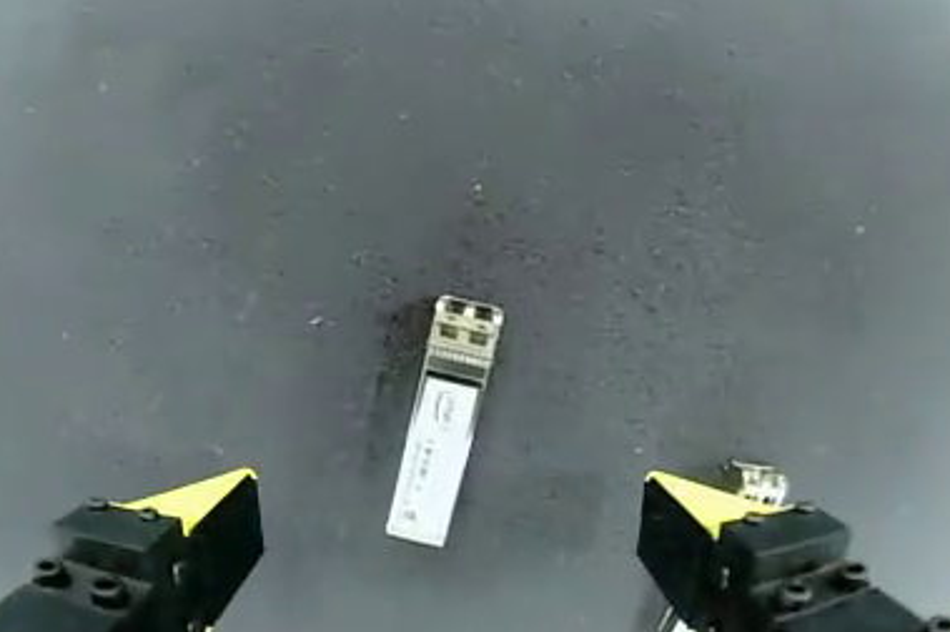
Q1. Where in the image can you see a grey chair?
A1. I'd need a view that shows the grey chair, and this one doesn't.

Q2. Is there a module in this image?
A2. yes

